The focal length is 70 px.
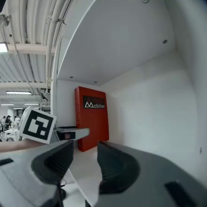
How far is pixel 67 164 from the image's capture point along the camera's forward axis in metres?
0.066

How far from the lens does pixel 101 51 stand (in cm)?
17.5

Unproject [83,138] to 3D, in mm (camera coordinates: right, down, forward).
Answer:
(-73, 136, 248)

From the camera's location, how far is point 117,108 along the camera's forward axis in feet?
1.069

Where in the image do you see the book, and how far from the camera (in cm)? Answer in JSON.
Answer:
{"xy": [92, 116], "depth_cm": 30.2}

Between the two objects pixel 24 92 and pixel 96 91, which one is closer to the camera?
pixel 96 91

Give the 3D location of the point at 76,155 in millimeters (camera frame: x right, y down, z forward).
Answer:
(-86, 180, 194)

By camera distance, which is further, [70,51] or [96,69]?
[96,69]

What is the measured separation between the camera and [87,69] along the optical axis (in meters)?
0.245

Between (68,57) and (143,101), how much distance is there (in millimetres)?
280

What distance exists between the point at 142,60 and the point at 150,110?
17.1 cm

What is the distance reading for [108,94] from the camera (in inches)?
14.58

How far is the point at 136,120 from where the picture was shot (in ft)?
0.853

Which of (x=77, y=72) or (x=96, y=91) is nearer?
(x=77, y=72)

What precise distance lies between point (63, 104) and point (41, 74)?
255.5 centimetres

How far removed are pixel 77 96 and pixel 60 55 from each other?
240 millimetres

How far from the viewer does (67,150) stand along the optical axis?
7.2 centimetres

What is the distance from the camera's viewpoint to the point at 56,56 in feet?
0.878
